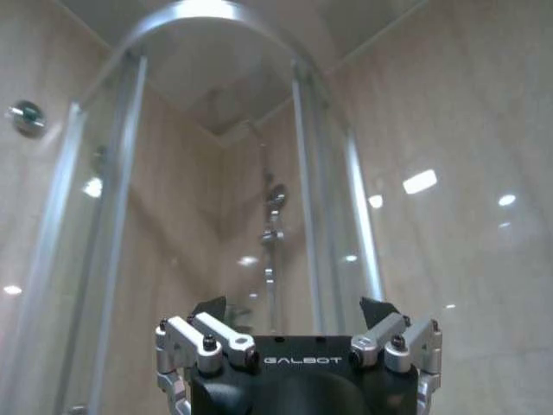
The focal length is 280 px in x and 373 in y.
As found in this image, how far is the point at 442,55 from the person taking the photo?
3.633 ft

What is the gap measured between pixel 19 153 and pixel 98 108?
281 mm

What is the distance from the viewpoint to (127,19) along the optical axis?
128.1 centimetres

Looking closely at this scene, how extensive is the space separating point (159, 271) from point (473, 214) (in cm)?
125.5

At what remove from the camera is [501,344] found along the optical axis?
0.823 m

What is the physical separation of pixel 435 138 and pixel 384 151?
186mm

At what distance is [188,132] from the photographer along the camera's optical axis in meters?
1.589

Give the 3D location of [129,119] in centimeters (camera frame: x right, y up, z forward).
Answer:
(-45.3, 20.3, 83.2)

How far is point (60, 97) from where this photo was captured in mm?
1140

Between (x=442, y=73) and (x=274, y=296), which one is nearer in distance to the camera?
(x=442, y=73)

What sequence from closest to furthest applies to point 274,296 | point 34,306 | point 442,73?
1. point 34,306
2. point 442,73
3. point 274,296

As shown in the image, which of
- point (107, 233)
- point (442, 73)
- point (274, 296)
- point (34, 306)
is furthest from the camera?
point (274, 296)

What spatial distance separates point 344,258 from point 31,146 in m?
1.158

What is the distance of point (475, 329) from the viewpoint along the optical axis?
0.867m

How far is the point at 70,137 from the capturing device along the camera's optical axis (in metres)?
1.104

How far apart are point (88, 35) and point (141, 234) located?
0.756m

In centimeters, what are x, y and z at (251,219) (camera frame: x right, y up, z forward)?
(-15.3, -3.4, 149.1)

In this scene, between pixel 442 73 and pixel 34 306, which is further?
pixel 442 73

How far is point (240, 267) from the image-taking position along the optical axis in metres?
1.468

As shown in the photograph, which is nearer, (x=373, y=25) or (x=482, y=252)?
(x=482, y=252)

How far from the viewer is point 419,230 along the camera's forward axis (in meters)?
1.030

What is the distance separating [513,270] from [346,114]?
76.7cm

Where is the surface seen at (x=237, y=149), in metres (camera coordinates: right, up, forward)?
(-0.262, 0.278, 1.690)
